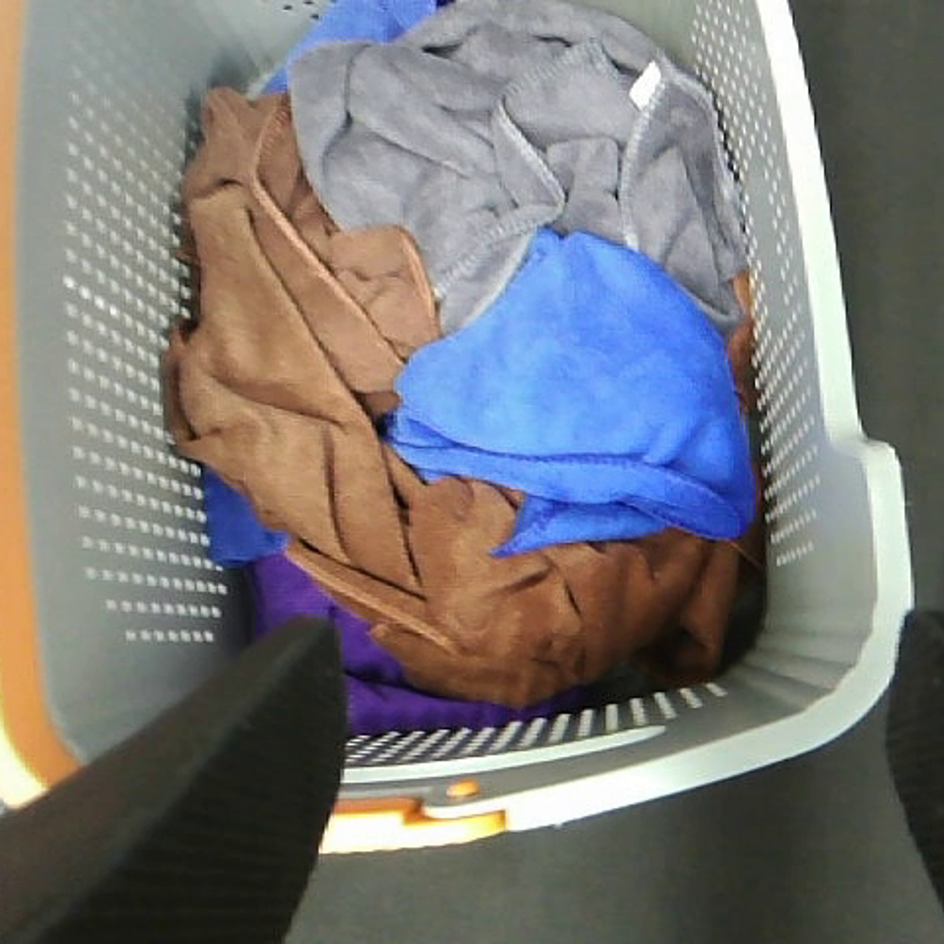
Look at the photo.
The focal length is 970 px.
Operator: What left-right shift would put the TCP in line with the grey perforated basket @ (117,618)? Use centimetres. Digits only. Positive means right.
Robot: -16.6
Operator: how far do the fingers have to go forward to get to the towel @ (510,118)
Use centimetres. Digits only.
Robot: 36.5
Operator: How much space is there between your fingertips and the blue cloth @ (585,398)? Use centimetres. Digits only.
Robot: 29.3
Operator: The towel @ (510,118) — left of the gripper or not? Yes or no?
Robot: Yes.
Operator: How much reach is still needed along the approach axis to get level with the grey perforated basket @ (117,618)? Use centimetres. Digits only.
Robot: 18.9
